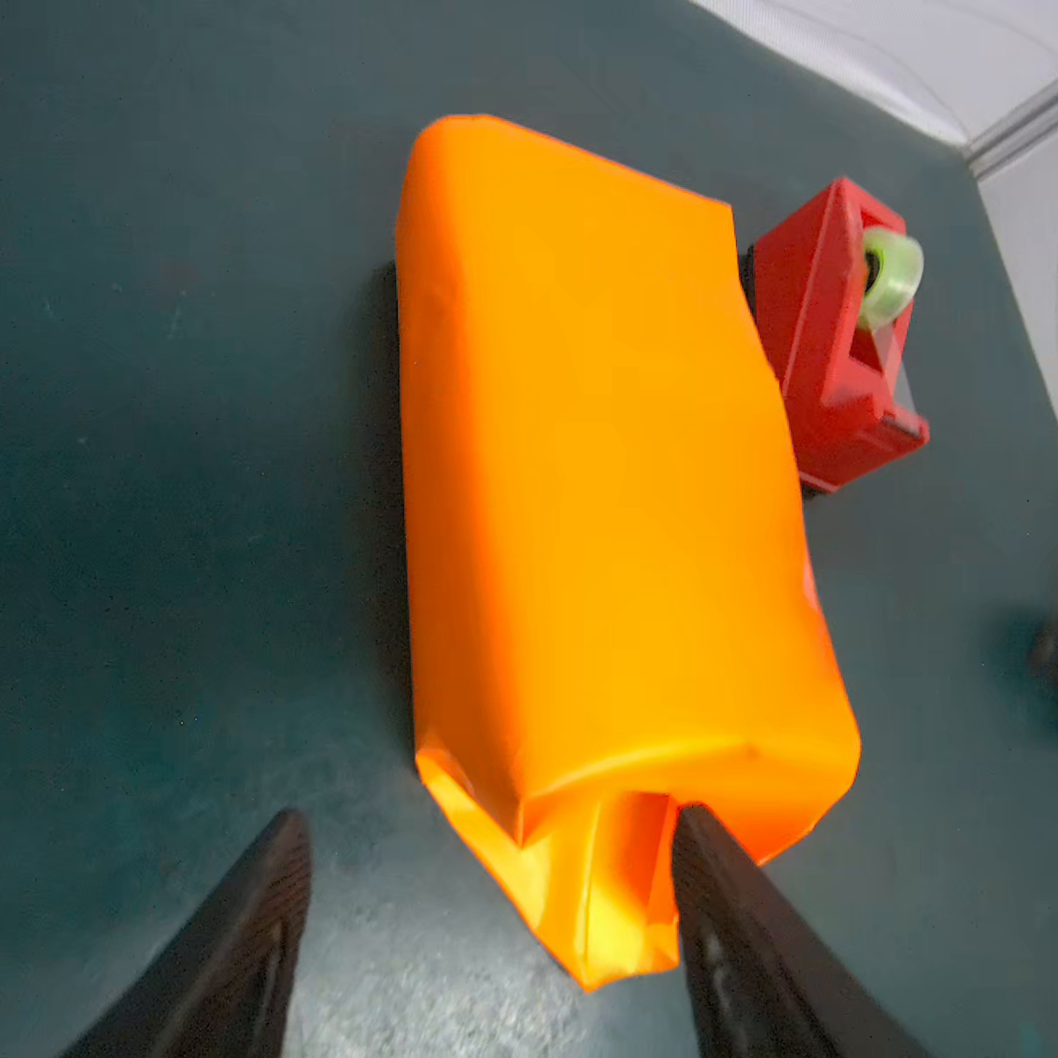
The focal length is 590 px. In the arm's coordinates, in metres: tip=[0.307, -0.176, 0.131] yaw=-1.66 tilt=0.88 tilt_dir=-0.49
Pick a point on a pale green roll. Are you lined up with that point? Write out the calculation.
Pale green roll: pixel (890, 251)
Spot straight below the gripper: (325, 784)
Offset right in the image ≈ 0.260 m
Offset up in the image ≈ 0.240 m
Image right, in the arm's axes = (cos(yaw), sin(yaw)) = (cos(-1.66), sin(-1.66)) = (-0.089, -0.996)
Image up, in the arm's axes = (-sin(yaw), cos(yaw)) = (0.996, -0.089)
Move = offset right · image right + offset up · image up = 0.260 · (-0.089, -0.996) + 0.240 · (0.996, -0.089) = (0.216, -0.280) m
Goal = tip + move = (0.307, -0.176) + (0.216, -0.280) = (0.523, -0.456) m
Length of the move = √(0.216² + (-0.280)²) = 0.354 m
Lined up (within 0.02 m)? 0.354 ≥ 0.02, so no
